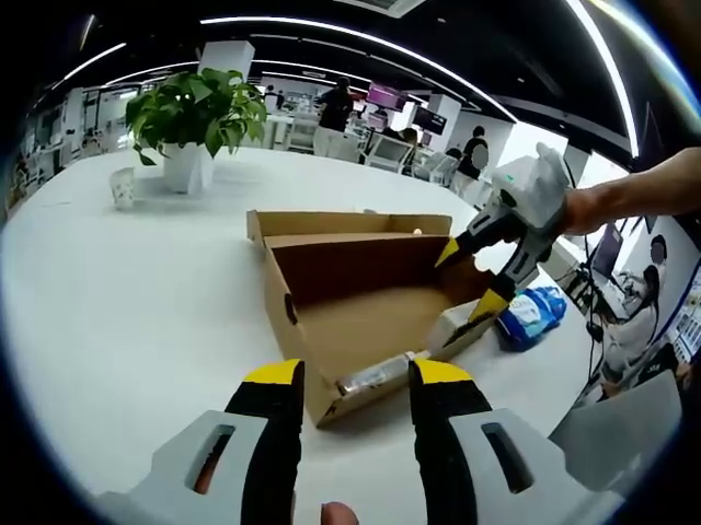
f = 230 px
Operator: Given 49 mm, is the spot at pixel 441,368 nearer the camera than that? (yes/no)
Robot: No.
Operator: Given 80 mm, is the bottle at 378,375 nearer the camera than that? (yes/no)
Robot: No.
Operator: Given 200 mm, is the cardboard shoe box at 363,295 nearer the camera than that? (yes/no)
Robot: No.
Operator: Given 500 mm, is the carton at 455,323 nearer the camera than that? (yes/no)
Robot: Yes.
Operator: Given 140 mm, is the blue-and-white soft pack at 531,317 nearer the camera than that? (yes/no)
Robot: No.
Operator: Given 200 mm, is the spot at pixel 176,226 nearer the camera than that? (yes/no)
Robot: No.
